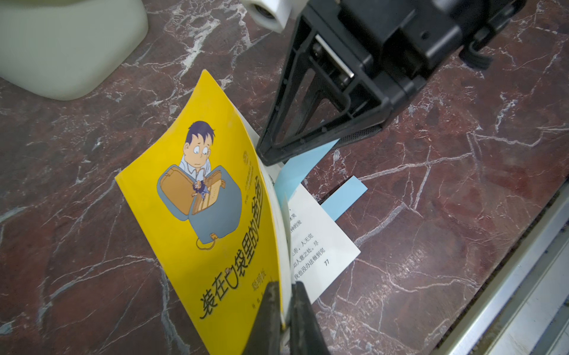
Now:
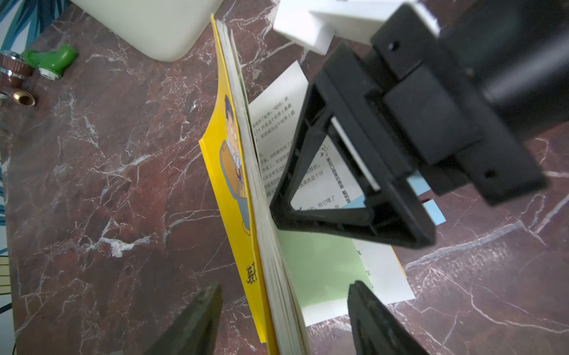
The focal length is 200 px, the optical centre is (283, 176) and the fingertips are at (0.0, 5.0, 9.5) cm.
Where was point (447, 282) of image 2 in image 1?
[369, 268]
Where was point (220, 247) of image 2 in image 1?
[132, 302]
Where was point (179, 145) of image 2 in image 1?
[75, 189]
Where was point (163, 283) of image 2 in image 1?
out of view
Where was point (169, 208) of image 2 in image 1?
[53, 270]
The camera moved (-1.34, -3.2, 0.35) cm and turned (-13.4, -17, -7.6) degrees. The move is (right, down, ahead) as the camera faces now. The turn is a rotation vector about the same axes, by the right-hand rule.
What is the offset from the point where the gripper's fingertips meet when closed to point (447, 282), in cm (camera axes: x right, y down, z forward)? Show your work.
In image 1: (369, 268)
Lens distortion: small
With the camera's turn undone = (369, 268) rotated by (13.4, 17, 7.6) degrees = (427, 242)
Shift in y = 242 − 282 = -40 px
Pixels from centre = 242 − 176 = 66 px
Depth = (focal length × move down − pixels from centre × move ahead) ÷ shift = (200 × (-3.2) − 66 × 0.35) ÷ (-40) = (-640 − 23.1) ÷ (-40) = -663.1 ÷ (-40) = 16.6 cm
Right of the camera ≈ 13.7 cm
Down from the camera ≈ 8.3 cm
From the fingertips = (right, down, depth) − fingertips = (13.7, 8.3, 16.6) − (0.0, 5.0, 9.5) = (13.7, 3.3, 7.1) cm
Is that point where the fingertips would close? no
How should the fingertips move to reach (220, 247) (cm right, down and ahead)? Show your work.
In image 1: (132, 302)
Lens distortion: small
With the camera's turn undone = (132, 302) rotated by (13.4, 17, 7.6) degrees = (210, 219)
Shift in y = 219 − 247 = -28 px
Pixels from centre = 219 − 176 = 43 px
Depth = (focal length × move down − pixels from centre × move ahead) ÷ shift = (200 × (-3.2) − 43 × 0.35) ÷ (-28) = (-640 − 15.05) ÷ (-28) = -655.05 ÷ (-28) = 23.4 cm
Right of the camera ≈ -7.4 cm
Down from the camera ≈ 7.8 cm
From the fingertips = (right, down, depth) − fingertips = (-7.4, 7.8, 23.4) − (0.0, 5.0, 9.5) = (-7.4, 2.8, 13.9) cm
Is that point where the fingertips would close? no
